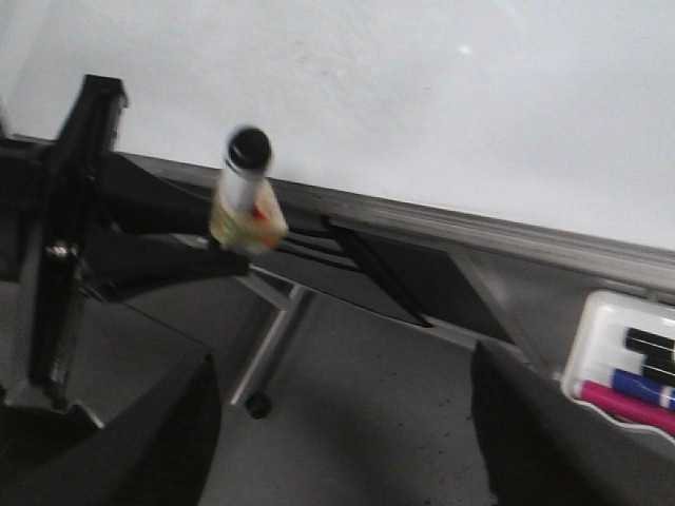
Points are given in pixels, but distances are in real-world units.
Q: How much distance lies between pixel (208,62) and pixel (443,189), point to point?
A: 22.5cm
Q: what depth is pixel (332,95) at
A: 32.9cm
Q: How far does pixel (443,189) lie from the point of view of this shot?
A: 29.6cm
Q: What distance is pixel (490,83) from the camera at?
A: 25.6cm
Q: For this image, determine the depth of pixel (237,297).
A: 135.8cm
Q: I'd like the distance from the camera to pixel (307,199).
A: 37.8cm
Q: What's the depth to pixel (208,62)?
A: 40.6cm
